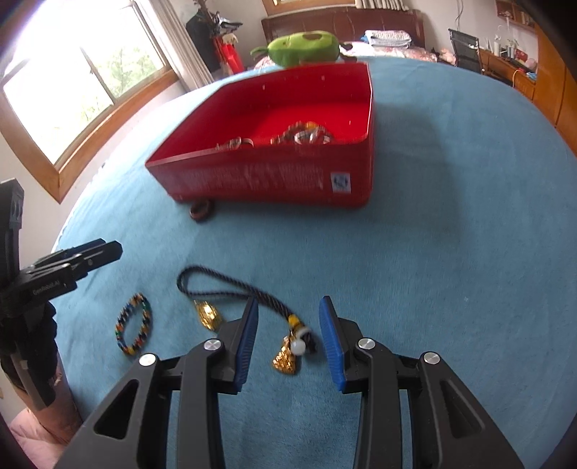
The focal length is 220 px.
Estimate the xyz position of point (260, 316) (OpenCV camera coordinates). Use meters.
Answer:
(-0.021, 0.053, 0.157)

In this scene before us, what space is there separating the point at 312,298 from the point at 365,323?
41 millimetres

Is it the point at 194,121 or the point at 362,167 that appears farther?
the point at 194,121

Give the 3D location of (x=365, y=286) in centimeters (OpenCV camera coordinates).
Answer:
(5.4, 2.9, 14.6)

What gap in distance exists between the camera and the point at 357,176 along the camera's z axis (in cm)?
15.1

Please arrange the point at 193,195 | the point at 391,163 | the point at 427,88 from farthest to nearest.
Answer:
1. the point at 427,88
2. the point at 193,195
3. the point at 391,163

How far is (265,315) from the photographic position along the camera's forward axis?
15.7cm

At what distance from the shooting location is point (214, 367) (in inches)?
2.62

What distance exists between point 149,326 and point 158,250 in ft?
0.286

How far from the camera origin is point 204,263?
19.3 cm

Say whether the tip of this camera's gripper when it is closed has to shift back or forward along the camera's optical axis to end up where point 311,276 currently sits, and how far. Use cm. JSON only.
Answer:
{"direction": "forward", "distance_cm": 3.2}

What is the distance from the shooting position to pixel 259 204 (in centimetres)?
21.1

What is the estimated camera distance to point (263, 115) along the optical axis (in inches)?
12.47

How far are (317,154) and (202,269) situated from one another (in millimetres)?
136

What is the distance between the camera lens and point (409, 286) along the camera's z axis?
0.137m

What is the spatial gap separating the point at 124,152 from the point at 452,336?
82.3 cm

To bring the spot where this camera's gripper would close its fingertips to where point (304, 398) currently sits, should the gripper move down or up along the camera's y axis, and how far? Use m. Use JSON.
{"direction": "down", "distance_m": 0.063}

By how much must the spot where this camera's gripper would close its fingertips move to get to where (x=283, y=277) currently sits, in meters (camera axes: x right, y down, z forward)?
(-0.004, -0.012, 0.037)

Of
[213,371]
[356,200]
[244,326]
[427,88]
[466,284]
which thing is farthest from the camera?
[427,88]

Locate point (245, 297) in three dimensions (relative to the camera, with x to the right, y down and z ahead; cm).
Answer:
(-3.3, 4.0, 16.6)

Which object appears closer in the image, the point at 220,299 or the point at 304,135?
the point at 220,299

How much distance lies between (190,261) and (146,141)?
1.633ft

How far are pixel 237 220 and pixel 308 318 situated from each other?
11.5 cm

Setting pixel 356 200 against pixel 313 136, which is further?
pixel 313 136

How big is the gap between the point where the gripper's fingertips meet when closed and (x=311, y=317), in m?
0.026

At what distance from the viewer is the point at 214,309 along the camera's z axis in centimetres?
16.4

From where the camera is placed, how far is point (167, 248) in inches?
8.59
